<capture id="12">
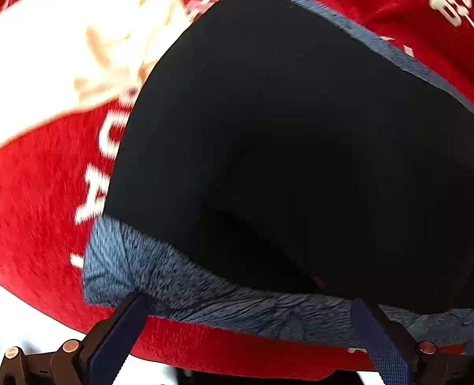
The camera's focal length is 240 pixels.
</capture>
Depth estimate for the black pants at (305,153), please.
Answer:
approximately 147 mm
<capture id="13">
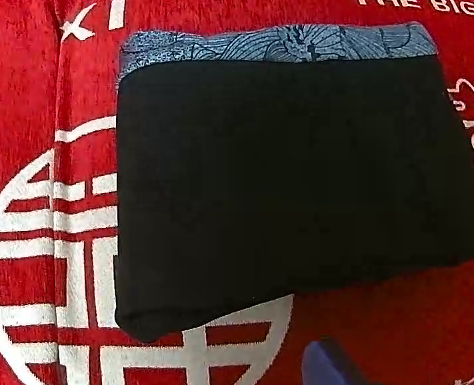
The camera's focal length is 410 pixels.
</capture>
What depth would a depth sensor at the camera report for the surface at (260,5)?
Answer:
approximately 408 mm
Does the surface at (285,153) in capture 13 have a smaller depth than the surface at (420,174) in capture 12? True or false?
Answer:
false
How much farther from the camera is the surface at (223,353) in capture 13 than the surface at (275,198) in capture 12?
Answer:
161 mm
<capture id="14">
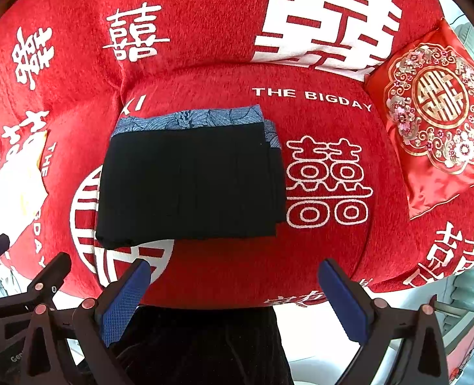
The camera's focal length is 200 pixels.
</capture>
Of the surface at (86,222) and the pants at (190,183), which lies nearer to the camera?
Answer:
the pants at (190,183)
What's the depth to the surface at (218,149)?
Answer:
approximately 270 mm
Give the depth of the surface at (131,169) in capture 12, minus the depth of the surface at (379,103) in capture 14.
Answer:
-238 mm
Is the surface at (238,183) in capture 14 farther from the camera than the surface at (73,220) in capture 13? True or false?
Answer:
false
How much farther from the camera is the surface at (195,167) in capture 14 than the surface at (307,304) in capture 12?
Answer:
141 mm
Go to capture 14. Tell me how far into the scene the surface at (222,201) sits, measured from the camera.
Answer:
approximately 252 mm
